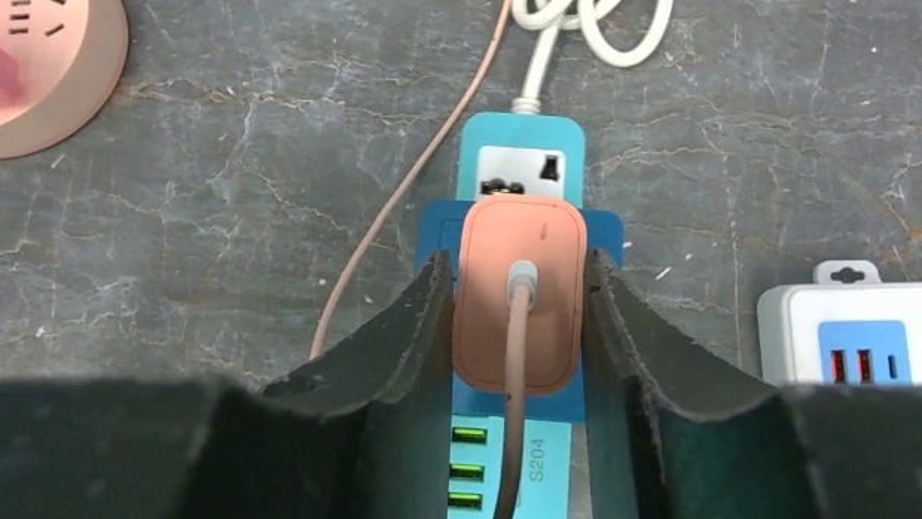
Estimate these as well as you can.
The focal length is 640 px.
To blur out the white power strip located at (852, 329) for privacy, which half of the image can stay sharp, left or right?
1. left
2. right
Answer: 1
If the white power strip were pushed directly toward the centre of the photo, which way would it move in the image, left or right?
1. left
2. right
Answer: 1
